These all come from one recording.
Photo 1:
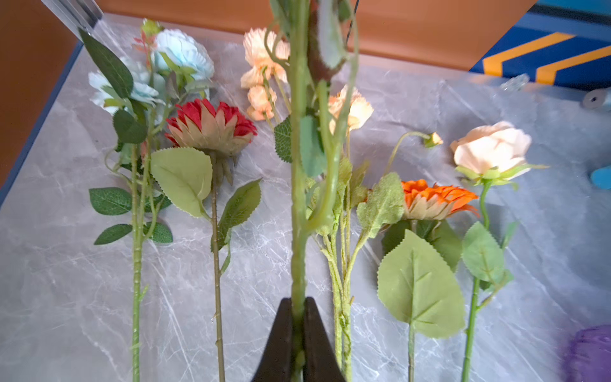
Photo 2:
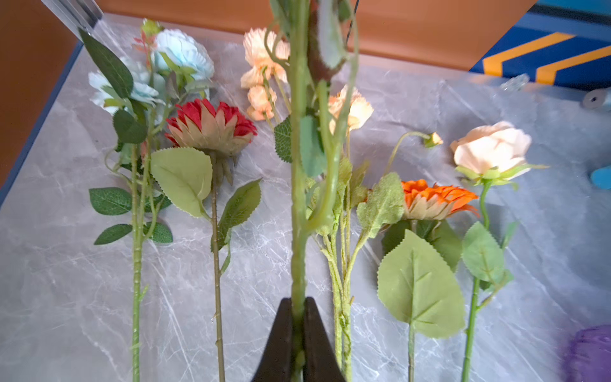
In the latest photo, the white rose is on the right.
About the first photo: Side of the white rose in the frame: right.
